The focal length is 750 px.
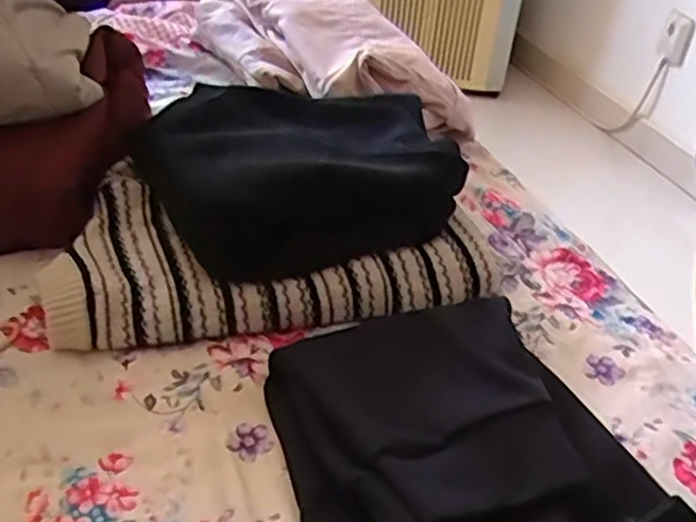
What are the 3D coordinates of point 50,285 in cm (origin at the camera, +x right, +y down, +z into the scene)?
(-22.5, 1.8, 56.7)

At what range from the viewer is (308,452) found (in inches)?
18.58

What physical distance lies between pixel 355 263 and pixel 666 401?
264 mm

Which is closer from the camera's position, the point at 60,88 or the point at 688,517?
the point at 688,517

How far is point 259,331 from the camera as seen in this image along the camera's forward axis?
592 millimetres

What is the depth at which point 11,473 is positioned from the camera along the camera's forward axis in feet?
1.55

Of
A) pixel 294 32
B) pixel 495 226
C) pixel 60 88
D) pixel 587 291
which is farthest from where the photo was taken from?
pixel 294 32

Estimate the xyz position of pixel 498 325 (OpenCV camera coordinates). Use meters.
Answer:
(0.111, 0.048, 0.548)

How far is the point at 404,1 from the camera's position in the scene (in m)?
2.16

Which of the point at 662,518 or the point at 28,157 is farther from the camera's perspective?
the point at 28,157

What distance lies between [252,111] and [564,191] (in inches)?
70.30

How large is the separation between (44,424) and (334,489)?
210 millimetres

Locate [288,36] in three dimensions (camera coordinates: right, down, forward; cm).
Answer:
(-7.0, -26.3, 87.5)

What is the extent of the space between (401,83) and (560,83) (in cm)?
159.3

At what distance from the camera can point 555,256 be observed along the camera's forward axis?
726 millimetres

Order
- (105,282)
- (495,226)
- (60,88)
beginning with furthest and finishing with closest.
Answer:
(495,226), (60,88), (105,282)

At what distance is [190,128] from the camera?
0.66 m

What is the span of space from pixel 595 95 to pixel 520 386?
6.513 feet

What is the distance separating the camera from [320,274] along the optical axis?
60.3 cm

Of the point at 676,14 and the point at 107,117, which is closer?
the point at 107,117

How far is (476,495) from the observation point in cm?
44.2

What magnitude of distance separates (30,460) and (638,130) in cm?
192.2

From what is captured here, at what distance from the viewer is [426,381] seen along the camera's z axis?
517mm
